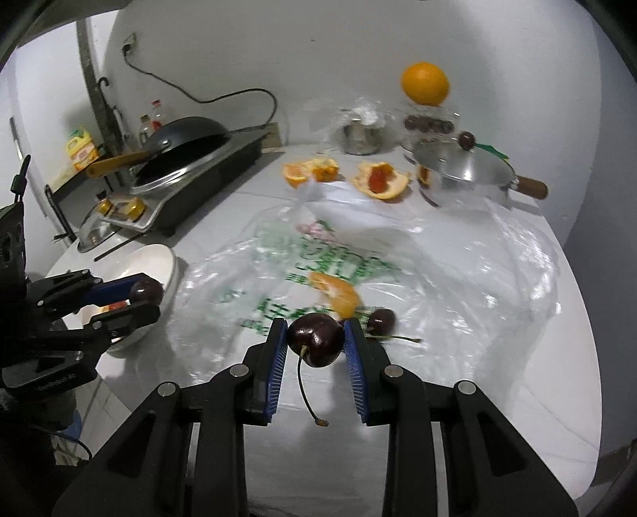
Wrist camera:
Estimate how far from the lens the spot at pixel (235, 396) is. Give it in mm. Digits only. 67
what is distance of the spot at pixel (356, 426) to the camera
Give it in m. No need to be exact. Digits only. 0.15
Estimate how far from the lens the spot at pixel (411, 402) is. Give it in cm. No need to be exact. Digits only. 6
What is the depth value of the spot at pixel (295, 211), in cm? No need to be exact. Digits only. 24
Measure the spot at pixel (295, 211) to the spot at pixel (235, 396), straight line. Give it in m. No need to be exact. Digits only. 0.20
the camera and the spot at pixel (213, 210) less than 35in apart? yes
